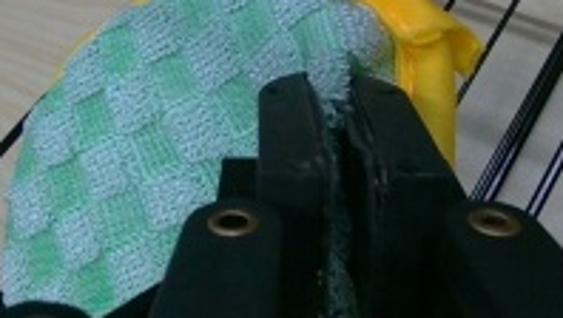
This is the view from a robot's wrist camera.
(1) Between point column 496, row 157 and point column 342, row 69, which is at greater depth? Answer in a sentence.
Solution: The farther one is point column 496, row 157.
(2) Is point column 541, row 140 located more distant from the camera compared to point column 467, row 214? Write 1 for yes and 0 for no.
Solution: 1
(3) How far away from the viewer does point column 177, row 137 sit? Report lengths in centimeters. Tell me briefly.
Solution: Estimated at 12.0cm.
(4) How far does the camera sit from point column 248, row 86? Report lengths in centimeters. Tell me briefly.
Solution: About 11.8cm from the camera.
